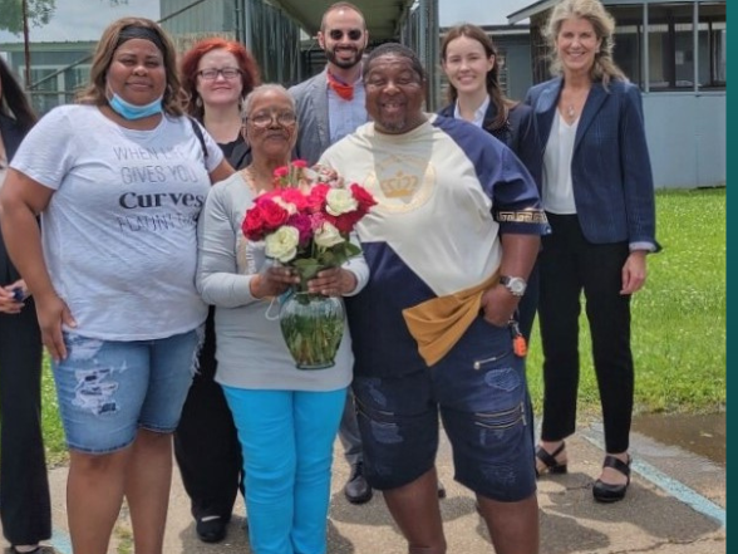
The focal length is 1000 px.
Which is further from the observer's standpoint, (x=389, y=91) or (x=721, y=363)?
(x=721, y=363)

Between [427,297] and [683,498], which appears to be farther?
[683,498]

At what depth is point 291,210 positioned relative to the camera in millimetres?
3165

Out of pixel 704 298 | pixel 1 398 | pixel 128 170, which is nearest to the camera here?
pixel 128 170

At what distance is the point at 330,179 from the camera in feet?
11.0

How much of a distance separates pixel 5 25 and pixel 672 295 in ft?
37.6

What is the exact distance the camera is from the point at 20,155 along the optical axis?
3219 millimetres

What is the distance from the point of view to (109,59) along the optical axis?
337 centimetres

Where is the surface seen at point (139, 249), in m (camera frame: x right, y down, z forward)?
(-0.77, -0.09, 3.32)

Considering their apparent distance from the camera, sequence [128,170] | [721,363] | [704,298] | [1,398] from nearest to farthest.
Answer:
[128,170], [1,398], [721,363], [704,298]

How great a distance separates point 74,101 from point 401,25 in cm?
1220

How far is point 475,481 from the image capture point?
3641mm

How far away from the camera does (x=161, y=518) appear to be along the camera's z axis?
3.75m

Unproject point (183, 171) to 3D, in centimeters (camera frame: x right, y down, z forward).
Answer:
(-64, -37, 344)

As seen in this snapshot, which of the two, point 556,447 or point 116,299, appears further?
point 556,447

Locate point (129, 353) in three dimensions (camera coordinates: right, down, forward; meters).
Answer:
(-0.81, 0.26, 3.37)

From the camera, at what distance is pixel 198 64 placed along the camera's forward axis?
4.30m

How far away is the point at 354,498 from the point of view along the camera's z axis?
486cm

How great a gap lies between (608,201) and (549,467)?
4.89ft

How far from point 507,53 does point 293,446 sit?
939 inches

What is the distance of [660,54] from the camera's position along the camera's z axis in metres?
22.9

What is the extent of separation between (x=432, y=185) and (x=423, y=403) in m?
0.80

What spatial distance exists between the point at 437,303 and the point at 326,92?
5.13ft
